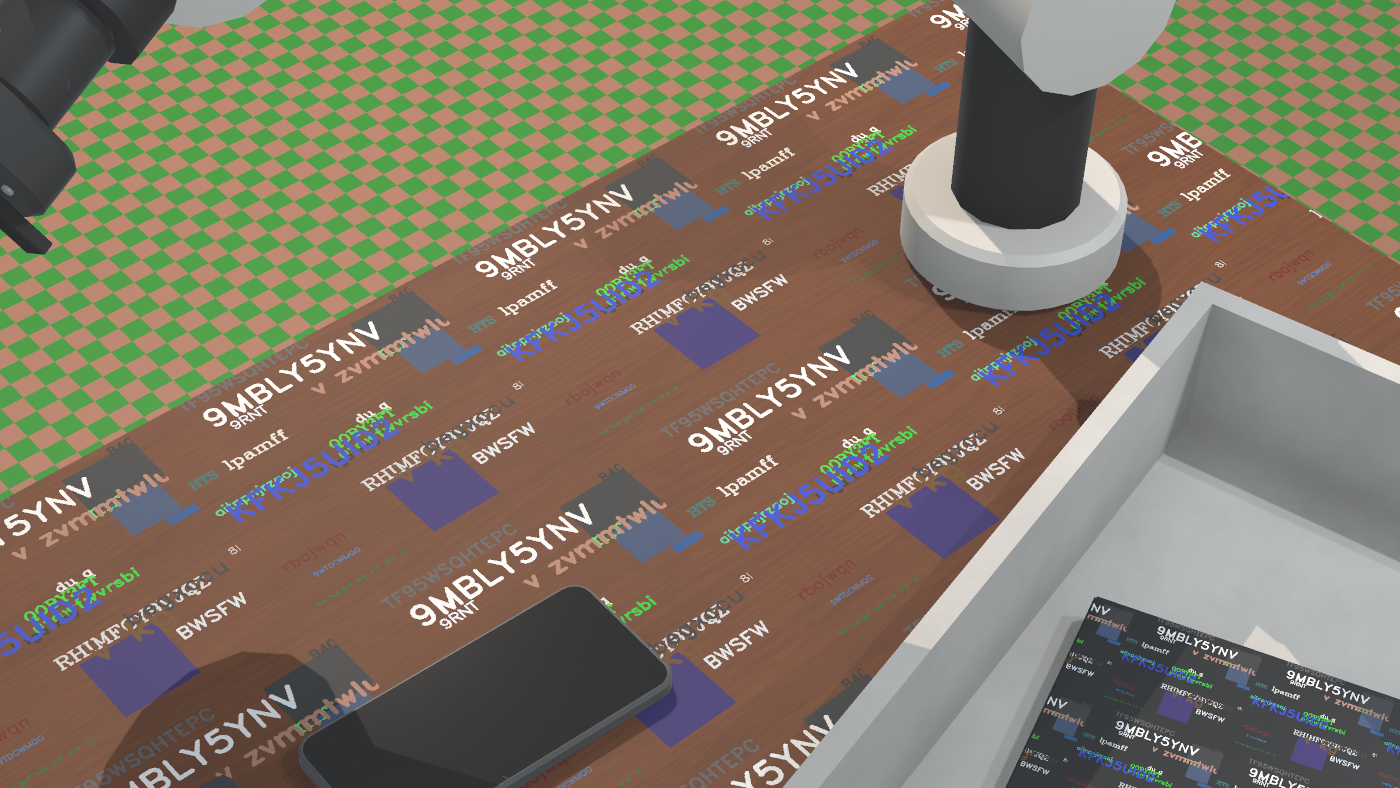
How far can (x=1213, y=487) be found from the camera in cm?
111.6

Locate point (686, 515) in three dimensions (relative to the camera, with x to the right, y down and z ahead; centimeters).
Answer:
(-0.6, 5.3, 110.3)

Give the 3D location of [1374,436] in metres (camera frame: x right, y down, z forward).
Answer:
(0.289, 0.018, 1.085)

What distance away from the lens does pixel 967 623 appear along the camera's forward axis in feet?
3.214

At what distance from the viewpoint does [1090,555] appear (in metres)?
1.086

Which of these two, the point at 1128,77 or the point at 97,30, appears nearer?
the point at 97,30

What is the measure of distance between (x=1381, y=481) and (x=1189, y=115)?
124.9 centimetres

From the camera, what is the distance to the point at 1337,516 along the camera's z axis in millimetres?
1104

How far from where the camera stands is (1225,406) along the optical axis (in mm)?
1126

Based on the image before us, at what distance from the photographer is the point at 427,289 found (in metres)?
1.207

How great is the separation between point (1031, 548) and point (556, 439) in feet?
0.775

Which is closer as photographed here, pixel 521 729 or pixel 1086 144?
pixel 521 729

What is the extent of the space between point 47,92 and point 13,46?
0.021 m

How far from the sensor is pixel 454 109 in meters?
2.295

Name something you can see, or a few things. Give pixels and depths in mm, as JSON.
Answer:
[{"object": "phone", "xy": [497, 704], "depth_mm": 1016}]

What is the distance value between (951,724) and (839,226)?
31.4 cm

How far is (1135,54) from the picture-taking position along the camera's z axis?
1.122 metres

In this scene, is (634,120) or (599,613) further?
(634,120)
